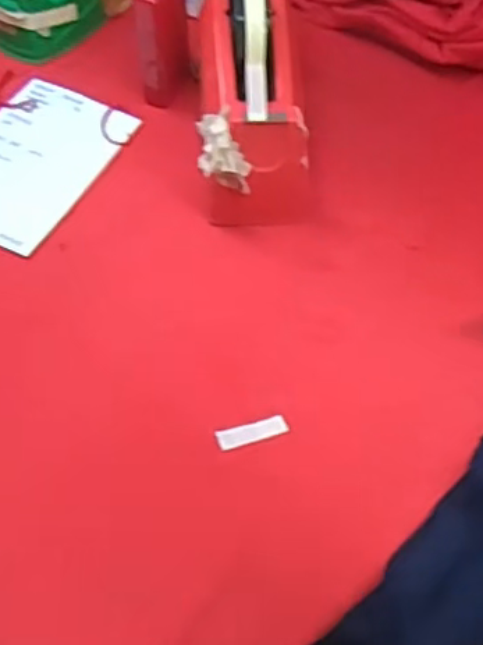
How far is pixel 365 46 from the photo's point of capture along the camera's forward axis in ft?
2.42

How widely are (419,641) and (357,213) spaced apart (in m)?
0.33

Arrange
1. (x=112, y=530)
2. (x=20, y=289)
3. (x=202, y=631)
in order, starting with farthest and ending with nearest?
1. (x=20, y=289)
2. (x=112, y=530)
3. (x=202, y=631)

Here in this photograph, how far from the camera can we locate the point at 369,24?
2.379 ft

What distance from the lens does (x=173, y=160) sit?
0.64 meters

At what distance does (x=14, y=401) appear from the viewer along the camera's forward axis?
1.740 feet

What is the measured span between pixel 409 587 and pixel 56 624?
7.99 inches

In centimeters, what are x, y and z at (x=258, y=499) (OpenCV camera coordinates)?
(1.0, 10.9, 48.0)

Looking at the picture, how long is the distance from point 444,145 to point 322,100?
0.397ft

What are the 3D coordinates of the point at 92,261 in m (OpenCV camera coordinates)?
(-0.107, -0.044, 0.580)

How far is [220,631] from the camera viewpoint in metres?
0.44

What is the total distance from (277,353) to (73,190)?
216 millimetres

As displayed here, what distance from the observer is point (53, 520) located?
0.49 metres

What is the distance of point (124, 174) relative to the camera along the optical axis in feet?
2.08

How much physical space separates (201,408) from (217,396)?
0.01 m

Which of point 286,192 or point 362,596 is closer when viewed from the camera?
point 362,596

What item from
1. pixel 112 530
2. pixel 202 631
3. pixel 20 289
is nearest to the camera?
pixel 202 631

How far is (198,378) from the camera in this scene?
0.53m

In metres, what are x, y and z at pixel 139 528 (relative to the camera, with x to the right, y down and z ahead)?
(-0.062, 0.126, 0.479)

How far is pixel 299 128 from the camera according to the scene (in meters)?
0.56

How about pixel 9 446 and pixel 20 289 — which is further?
pixel 20 289

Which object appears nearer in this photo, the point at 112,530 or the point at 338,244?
the point at 112,530

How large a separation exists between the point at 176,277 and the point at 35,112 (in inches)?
8.30
